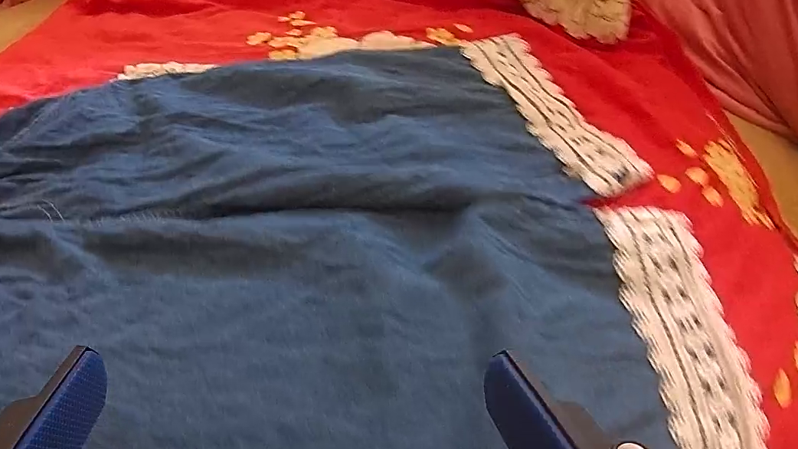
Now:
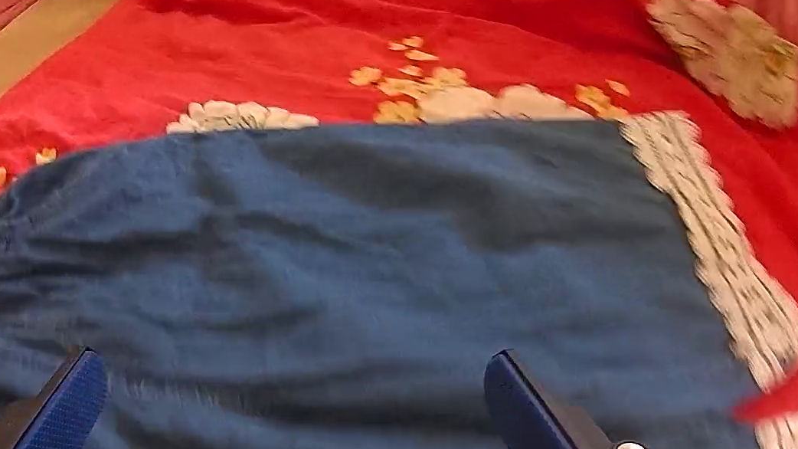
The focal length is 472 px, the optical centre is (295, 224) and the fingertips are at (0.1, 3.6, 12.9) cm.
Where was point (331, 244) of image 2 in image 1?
[235, 128]
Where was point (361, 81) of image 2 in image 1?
[255, 41]
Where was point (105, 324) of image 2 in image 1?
[72, 188]
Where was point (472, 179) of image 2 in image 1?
[334, 81]
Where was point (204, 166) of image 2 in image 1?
[140, 97]
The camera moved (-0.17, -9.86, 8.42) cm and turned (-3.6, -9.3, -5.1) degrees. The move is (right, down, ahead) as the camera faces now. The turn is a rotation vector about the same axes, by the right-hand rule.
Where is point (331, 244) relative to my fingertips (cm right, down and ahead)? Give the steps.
In image 1: (235, 128)
Lens distortion: small
Corrected for the turn = (235, 128) rotated by (3.6, 9.3, 5.1) degrees = (322, 96)
Shift in y = 96 - 244 = -148 px
Pixels from centre = 96 - 224 = -128 px
Depth = (focal length × move down - pixels from centre × move ahead) / shift = (472 × (-9.86) - (-128) × 8.42) / (-148) = (-4653.92 - (-1077.76)) / (-148) = -3576.16 / (-148) = 24.2 cm
Right of the camera = (x - centre x) × depth / focal length = (331 - 295) × 24.2 / 472 = 1.8 cm
Down from the camera = (y - centre y) × depth / focal length = (244 - 224) × 24.2 / 472 = 1.0 cm
From the fingertips = (right, down, depth) - fingertips = (1.8, 1.0, 24.2) - (0.1, 3.6, 12.9) = (1.7, -2.6, 11.3) cm
Is that point where the fingertips would close? no
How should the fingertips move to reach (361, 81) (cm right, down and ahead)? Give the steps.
In image 1: (255, 41)
Lens distortion: too large to triangulate
Estimated depth ≈ 34.0 cm
Right of the camera ≈ 4.9 cm
Down from the camera ≈ -10.7 cm
From the fingertips = (right, down, depth) - fingertips = (4.9, -10.7, 34.0) - (0.1, 3.6, 12.9) = (4.8, -14.3, 21.1) cm
Is that point where the fingertips would close? no
